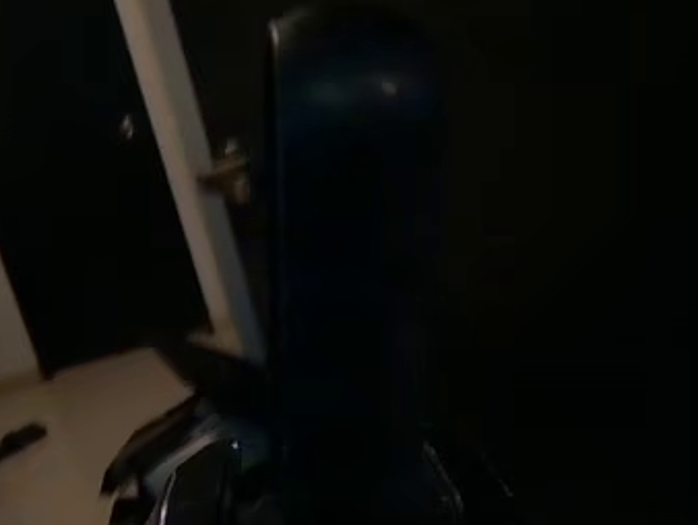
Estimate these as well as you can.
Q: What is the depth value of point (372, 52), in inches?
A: 2.7
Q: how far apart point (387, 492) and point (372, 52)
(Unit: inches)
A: 1.5
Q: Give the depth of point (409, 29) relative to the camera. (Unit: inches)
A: 2.9
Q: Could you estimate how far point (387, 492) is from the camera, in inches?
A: 2.8
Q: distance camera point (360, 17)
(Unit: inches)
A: 2.8
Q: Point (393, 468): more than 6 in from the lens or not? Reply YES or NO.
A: NO
